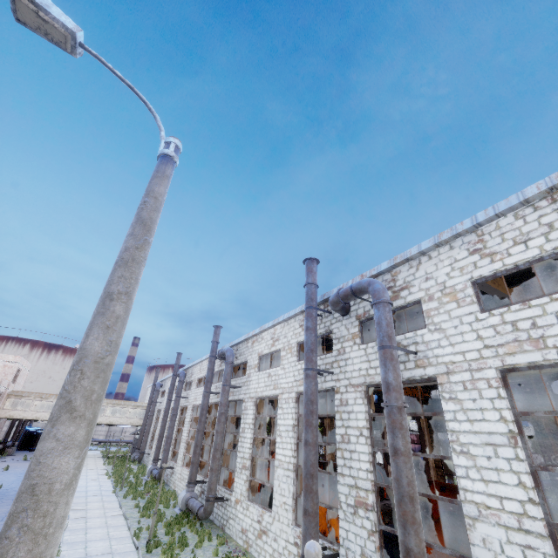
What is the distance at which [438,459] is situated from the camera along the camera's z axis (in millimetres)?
24031

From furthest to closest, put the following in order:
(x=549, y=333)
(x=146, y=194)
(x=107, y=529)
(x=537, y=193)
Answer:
(x=107, y=529), (x=537, y=193), (x=549, y=333), (x=146, y=194)

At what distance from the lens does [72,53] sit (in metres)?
4.08

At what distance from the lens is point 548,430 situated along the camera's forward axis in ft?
61.0

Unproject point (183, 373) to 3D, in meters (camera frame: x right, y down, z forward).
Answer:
(-10.47, 10.38, 30.61)

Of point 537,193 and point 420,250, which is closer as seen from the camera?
point 537,193

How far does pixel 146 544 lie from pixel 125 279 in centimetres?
1657

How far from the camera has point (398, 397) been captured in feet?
26.2

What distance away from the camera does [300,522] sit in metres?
12.3

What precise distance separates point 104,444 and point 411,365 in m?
74.3

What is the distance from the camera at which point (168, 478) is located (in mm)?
27281

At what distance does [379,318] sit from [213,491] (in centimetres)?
1498

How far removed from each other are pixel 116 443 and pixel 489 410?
3036 inches

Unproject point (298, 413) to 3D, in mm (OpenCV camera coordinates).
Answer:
(953, 6541, 13547)

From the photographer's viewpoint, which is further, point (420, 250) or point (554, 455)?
point (554, 455)

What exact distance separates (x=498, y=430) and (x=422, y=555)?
3.38 metres

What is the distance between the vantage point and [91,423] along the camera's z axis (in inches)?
96.3

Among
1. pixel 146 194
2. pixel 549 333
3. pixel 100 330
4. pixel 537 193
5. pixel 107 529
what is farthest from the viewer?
pixel 107 529

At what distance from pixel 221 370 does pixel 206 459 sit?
289 inches

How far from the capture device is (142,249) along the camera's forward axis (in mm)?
3248

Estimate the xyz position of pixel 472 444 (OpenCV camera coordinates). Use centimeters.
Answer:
(490, 419, 708)

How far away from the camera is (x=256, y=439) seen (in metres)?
17.1

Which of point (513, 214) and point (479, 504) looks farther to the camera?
point (513, 214)
